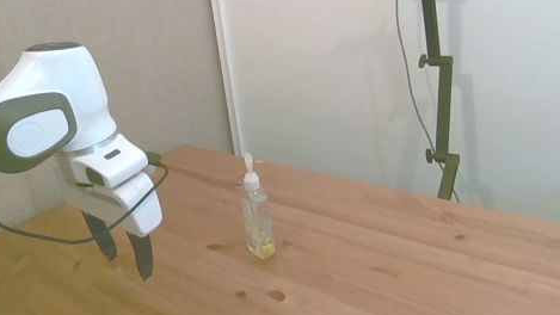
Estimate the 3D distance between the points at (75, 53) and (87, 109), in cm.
7.1
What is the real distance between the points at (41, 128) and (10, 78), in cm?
7.4
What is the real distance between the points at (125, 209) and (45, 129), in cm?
14.7
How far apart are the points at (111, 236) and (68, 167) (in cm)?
17.5
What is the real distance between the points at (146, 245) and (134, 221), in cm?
8.1
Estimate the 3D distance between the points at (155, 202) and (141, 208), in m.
0.022
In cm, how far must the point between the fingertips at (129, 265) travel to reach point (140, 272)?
4.9
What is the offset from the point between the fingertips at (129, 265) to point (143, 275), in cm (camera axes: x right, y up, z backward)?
3.1, 0.1, 3.9
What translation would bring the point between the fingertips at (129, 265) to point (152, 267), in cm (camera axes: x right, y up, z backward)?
4.0, 0.7, 2.8
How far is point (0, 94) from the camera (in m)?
0.526
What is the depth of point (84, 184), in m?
0.629
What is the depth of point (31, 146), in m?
0.525
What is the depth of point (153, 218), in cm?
61.0
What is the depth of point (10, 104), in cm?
51.5
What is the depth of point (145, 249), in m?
0.660
